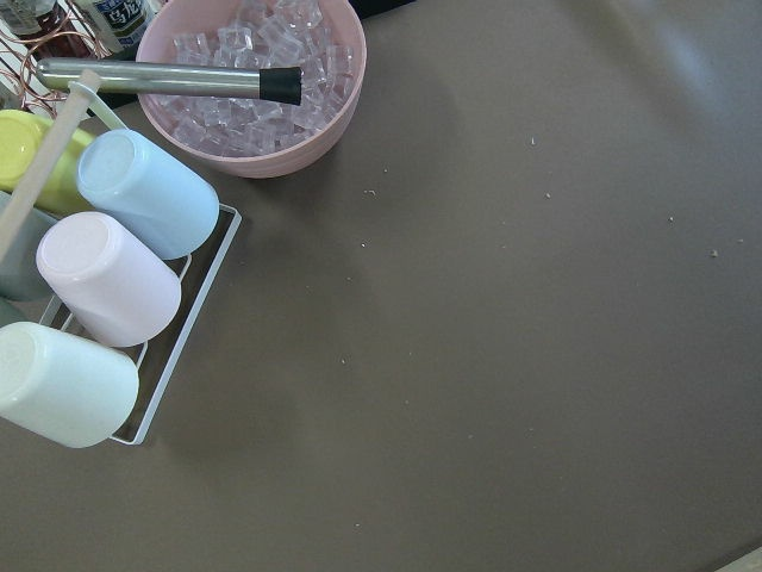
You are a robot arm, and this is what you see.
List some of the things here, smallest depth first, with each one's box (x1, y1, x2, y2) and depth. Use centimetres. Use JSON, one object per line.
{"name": "pale mint plastic cup", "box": [0, 322, 138, 448], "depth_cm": 35.3}
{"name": "light blue plastic cup", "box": [77, 129, 219, 260], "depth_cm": 36.6}
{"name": "yellow-green plastic cup", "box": [0, 110, 94, 216], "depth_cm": 37.5}
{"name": "metal muddler", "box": [36, 57, 301, 105], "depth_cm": 46.4}
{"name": "clear ice cube", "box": [171, 116, 206, 149], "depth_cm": 48.3}
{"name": "clear ice cube", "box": [243, 124, 276, 155], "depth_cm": 49.1}
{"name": "white wire cup rack", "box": [0, 82, 242, 444], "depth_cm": 49.7}
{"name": "clear ice cube", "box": [326, 45, 354, 76], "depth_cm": 50.5}
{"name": "clear ice cube", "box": [173, 33, 212, 56], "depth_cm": 50.5}
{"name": "clear ice cube", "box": [218, 26, 254, 51], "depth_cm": 50.6}
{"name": "clear ice cube", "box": [301, 57, 327, 89], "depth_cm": 50.7}
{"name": "copper wire rack", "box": [0, 0, 110, 117], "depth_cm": 59.2}

